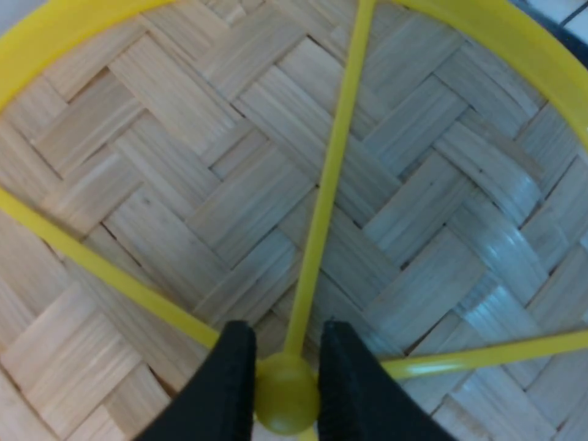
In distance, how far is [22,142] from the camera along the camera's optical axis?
12.6 cm

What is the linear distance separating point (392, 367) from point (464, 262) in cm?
2.8

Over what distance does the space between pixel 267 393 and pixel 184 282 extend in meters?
0.030

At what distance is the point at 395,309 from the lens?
11.8 cm

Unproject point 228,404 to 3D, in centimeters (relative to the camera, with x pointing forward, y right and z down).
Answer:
(8.2, -1.0, 2.8)

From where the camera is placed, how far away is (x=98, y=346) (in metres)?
0.114

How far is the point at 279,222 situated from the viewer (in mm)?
120

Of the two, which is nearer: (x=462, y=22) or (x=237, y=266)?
(x=237, y=266)

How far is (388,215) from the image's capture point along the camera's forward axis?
12.3 centimetres

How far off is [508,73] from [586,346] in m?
0.067

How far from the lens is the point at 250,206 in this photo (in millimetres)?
120

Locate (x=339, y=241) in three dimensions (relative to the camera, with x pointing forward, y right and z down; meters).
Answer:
(0.120, 0.010, 0.005)

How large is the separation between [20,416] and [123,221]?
1.77 inches

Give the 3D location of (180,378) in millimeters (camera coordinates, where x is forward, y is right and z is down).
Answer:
(114, -23, 33)

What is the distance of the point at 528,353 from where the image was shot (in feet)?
0.398

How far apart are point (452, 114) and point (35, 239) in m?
0.099

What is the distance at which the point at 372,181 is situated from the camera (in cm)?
12.4

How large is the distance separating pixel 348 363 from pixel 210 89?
0.230ft

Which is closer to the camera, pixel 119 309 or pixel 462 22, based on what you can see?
pixel 119 309

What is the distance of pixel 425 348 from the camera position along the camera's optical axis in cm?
11.8
